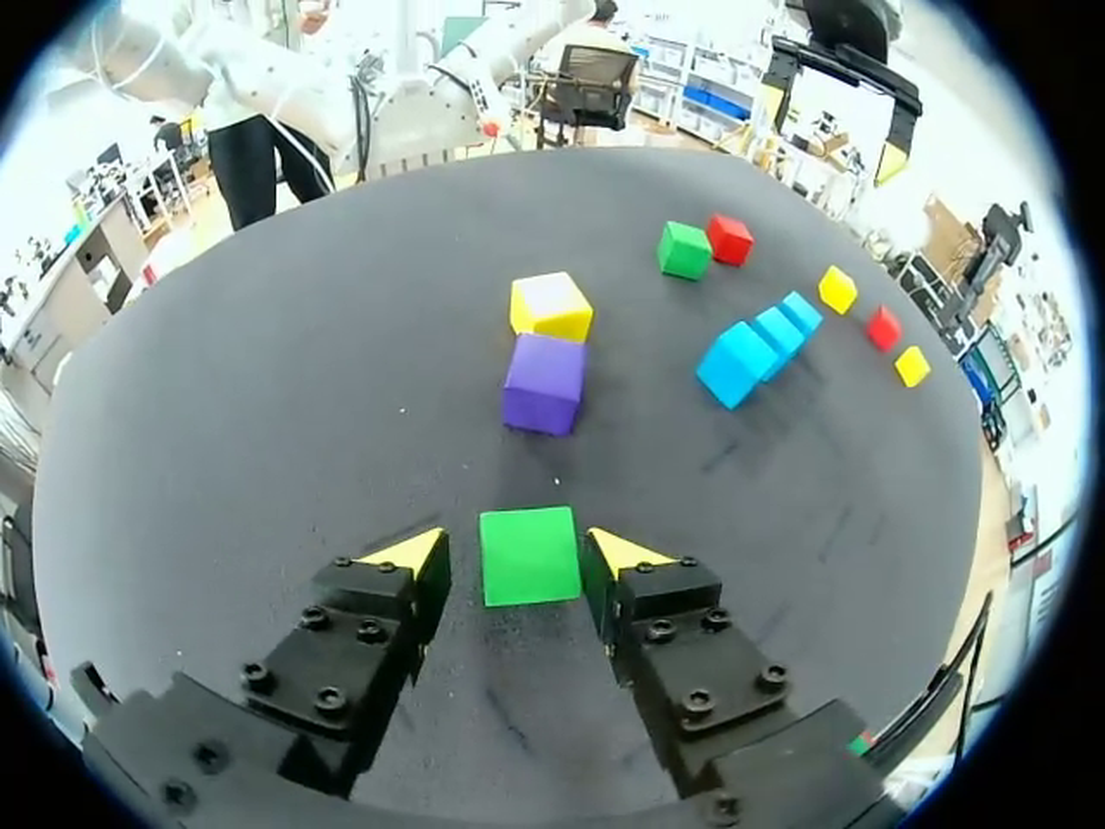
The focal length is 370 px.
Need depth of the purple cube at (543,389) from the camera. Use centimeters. About 13.8cm
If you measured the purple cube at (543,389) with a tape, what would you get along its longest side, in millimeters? About 41mm
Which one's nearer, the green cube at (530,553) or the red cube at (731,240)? The green cube
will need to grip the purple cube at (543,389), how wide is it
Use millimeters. About 28mm
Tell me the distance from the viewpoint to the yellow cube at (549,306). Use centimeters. About 16.2cm
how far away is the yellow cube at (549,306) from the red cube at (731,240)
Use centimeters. About 19.3cm
